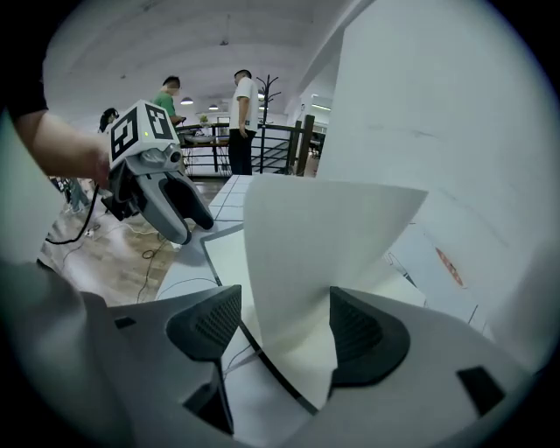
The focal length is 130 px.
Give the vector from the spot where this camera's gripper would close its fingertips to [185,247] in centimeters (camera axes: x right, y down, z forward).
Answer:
(-14.8, -1.6, 7.2)

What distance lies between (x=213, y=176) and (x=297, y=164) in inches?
68.07

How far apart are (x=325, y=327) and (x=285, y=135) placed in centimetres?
272.0

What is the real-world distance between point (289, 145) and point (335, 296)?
2.731 metres

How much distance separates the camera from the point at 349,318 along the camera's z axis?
0.184 ft

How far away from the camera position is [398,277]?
0.158 meters

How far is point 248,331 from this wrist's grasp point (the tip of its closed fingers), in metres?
0.062

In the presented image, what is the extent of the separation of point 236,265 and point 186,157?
2905 millimetres

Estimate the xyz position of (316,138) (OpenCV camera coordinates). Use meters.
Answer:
(1.114, -2.847, 3.861)

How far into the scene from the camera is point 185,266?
15.4 centimetres

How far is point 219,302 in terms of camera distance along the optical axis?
6.3 centimetres

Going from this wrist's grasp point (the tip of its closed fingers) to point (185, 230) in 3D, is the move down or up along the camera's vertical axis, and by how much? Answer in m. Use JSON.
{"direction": "up", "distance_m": 0.045}

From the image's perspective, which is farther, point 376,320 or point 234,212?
point 234,212

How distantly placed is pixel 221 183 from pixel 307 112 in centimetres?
209.7

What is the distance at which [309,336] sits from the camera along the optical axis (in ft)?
0.332

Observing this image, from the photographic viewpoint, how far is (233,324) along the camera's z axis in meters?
0.076

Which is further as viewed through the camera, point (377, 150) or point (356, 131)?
point (356, 131)

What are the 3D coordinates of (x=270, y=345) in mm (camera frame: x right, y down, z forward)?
(-11, 114, 97)

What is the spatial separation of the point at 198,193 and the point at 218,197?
0.349 ft

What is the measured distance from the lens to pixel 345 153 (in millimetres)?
812

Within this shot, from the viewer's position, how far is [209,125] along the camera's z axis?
160.3 cm

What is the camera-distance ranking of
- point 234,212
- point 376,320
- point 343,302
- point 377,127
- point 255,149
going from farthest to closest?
point 255,149 > point 377,127 > point 234,212 > point 343,302 > point 376,320

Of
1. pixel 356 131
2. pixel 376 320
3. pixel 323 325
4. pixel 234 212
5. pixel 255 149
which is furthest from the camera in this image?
pixel 255 149

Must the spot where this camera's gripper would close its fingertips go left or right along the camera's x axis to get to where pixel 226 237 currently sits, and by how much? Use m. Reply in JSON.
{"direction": "left", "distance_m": 0.087}

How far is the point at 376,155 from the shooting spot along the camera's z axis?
522 mm

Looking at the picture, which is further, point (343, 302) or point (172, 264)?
point (172, 264)

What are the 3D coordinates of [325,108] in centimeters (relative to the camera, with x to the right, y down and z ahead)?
(134.1, -369.4, 326.8)
